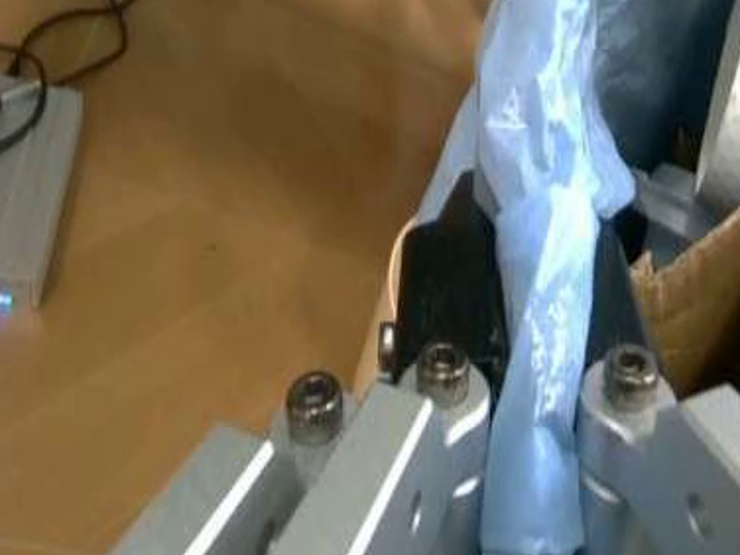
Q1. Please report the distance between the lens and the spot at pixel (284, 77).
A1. 1.161 m

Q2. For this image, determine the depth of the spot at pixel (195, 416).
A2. 0.869 m

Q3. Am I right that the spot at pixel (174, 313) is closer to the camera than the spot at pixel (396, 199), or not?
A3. Yes

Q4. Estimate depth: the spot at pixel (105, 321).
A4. 0.884 m

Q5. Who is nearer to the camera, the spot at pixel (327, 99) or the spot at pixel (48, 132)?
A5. The spot at pixel (48, 132)

